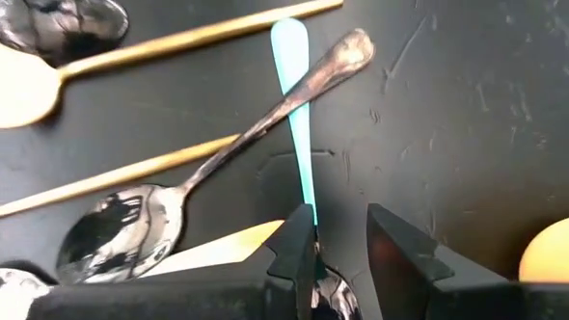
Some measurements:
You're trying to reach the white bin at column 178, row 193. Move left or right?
Not in the image.
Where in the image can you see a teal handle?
column 299, row 125
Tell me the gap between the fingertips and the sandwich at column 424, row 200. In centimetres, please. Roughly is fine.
Can't see any sandwich.
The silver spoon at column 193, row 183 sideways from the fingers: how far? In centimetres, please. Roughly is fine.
Left by 6 cm.
